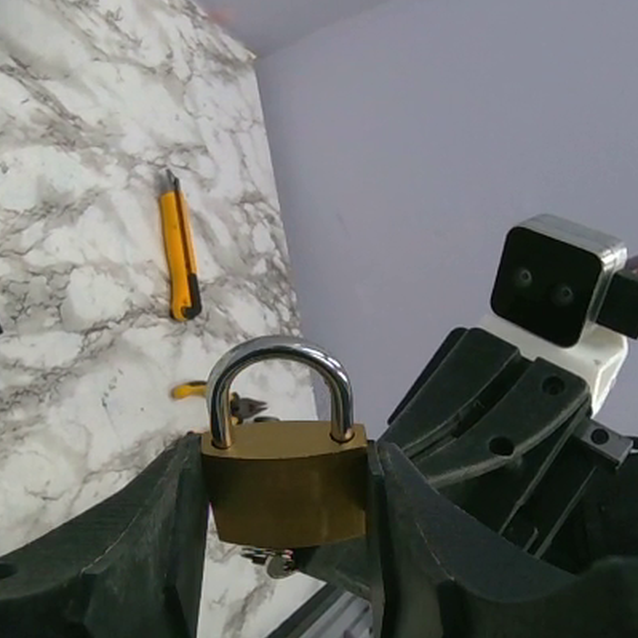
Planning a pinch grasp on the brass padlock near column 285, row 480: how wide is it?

3.6 cm

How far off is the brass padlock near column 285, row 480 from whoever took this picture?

13.0 cm

